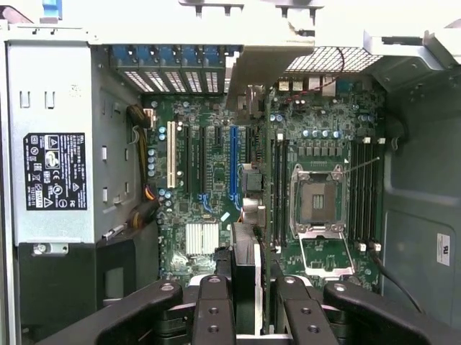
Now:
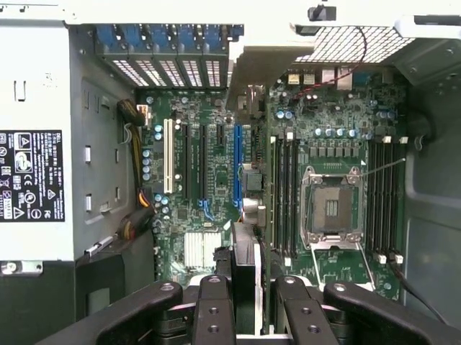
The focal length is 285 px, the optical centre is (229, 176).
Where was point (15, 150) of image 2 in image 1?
[45, 150]
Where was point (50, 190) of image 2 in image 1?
[74, 184]
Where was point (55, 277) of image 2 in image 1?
[78, 257]
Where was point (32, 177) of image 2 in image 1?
[60, 173]
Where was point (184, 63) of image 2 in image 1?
[186, 74]
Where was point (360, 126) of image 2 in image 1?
[343, 128]
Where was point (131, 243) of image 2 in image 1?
[140, 230]
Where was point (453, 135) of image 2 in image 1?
[422, 137]
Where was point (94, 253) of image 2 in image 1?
[110, 238]
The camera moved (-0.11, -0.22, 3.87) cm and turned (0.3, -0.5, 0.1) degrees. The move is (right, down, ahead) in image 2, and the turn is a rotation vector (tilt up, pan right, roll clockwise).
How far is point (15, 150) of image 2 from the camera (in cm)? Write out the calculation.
In image 1: (45, 150)
Lens distortion: small
With the camera's turn undone = (45, 150) rotated by (-0.3, 0.5, -0.1) degrees = (49, 152)
Shift in x = 49 - 15 = 34 px
Pixels from centre = 49 - 229 = -180 px
Depth = (focal length * move right - pixels from centre * move ahead) / shift = (285 * (-0.11) - (-180) * 3.87) / 34 = (-31.35 - (-696.6)) / 34 = 665.25 / 34 = 19.6 cm
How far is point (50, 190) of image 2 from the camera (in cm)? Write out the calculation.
In image 1: (74, 184)
Lens distortion: small
With the camera's turn undone = (74, 184) rotated by (-0.3, 0.5, -0.1) degrees = (77, 186)
Shift in x = 77 - 50 = 27 px
Pixels from centre = 77 - 229 = -152 px
Depth = (focal length * move right - pixels from centre * move ahead) / shift = (285 * (-0.11) - (-152) * 3.87) / 27 = (-31.35 - (-588.24)) / 27 = 556.89 / 27 = 20.6 cm
